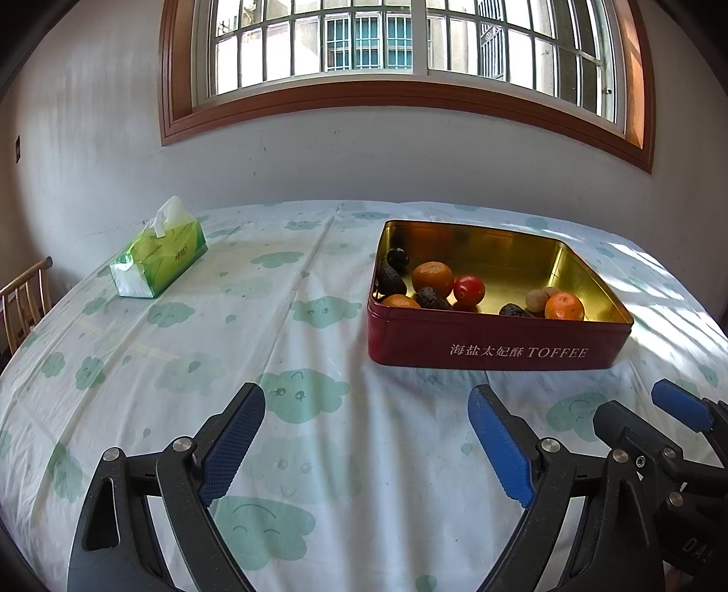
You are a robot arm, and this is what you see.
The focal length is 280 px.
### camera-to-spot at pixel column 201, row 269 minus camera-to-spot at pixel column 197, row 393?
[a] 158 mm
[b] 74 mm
a

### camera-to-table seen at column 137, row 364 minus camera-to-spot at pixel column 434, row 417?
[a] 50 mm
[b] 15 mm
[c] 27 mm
c

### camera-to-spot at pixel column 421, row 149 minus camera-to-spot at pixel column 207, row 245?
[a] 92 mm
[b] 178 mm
b

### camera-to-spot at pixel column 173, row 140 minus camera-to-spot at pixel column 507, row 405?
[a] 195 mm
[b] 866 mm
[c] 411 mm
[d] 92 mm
c

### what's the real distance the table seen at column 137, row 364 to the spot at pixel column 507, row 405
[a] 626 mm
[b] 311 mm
b

